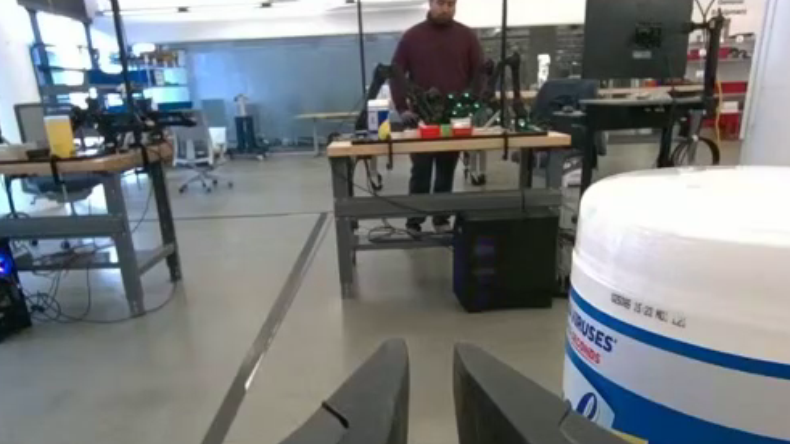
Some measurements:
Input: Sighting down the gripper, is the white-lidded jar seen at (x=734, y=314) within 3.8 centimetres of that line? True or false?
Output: False
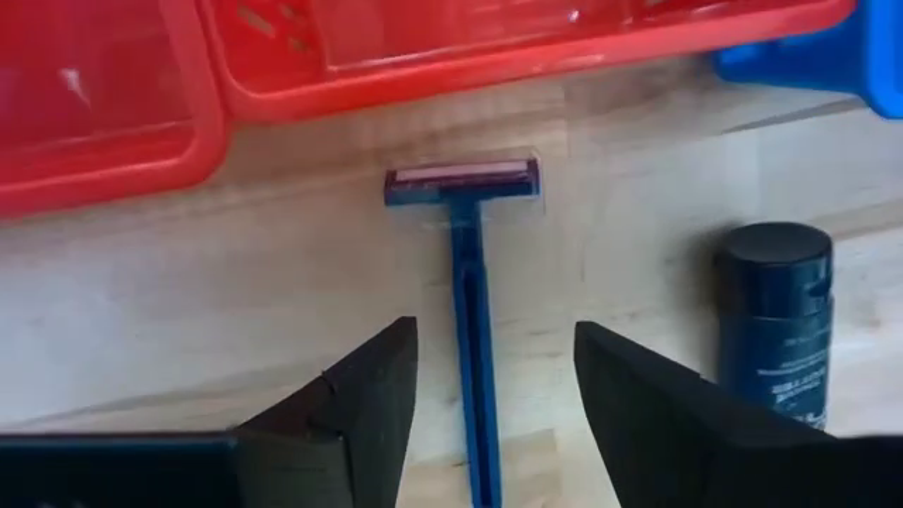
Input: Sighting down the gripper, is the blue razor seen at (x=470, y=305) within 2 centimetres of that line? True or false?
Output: True
